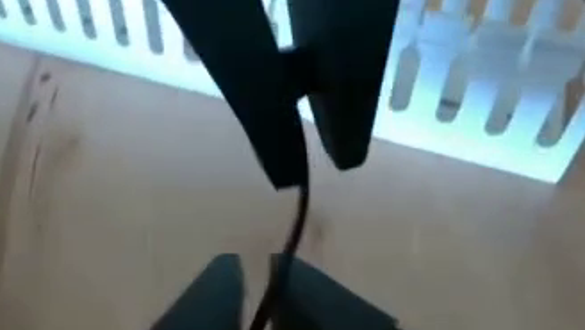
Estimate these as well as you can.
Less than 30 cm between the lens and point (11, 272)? yes
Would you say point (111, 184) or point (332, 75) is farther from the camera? point (111, 184)
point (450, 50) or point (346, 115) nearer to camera point (346, 115)
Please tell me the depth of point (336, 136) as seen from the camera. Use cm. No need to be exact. 8 cm
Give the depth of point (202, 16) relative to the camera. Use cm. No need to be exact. 7 cm
